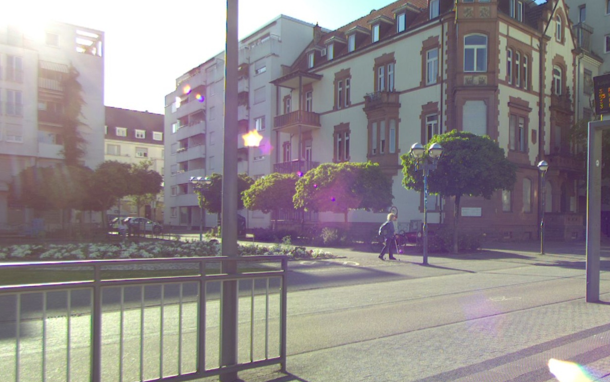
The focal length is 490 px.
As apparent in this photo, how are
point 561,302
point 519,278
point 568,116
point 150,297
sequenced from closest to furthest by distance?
1. point 561,302
2. point 150,297
3. point 519,278
4. point 568,116

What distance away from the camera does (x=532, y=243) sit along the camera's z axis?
84.5 feet

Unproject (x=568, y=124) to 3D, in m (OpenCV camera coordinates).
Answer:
(18.74, -4.61, 33.50)

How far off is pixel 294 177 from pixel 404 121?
323 inches

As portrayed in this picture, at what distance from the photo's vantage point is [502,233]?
28.9 metres

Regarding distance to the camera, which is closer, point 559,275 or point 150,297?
point 150,297

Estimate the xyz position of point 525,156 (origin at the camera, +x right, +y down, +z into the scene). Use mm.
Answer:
(14222, -2179, 30658)

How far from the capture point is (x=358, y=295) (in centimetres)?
904

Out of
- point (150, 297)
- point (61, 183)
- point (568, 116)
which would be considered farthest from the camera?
point (568, 116)

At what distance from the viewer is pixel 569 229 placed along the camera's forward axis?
98.0ft

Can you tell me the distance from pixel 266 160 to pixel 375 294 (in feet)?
132

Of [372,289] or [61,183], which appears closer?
[372,289]

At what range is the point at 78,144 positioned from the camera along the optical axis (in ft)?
161

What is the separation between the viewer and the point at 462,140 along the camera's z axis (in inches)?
786

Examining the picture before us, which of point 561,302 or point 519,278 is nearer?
point 561,302

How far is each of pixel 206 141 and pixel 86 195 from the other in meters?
25.5

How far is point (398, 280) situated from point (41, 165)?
44.4 m

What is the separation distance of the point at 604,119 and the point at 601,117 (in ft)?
0.16

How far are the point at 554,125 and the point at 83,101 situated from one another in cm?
4130

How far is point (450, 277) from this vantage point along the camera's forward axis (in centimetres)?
1194

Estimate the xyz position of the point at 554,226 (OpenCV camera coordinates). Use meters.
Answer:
(16.31, 2.22, 30.58)

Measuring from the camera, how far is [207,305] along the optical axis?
28.0 ft

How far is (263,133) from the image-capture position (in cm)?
4936
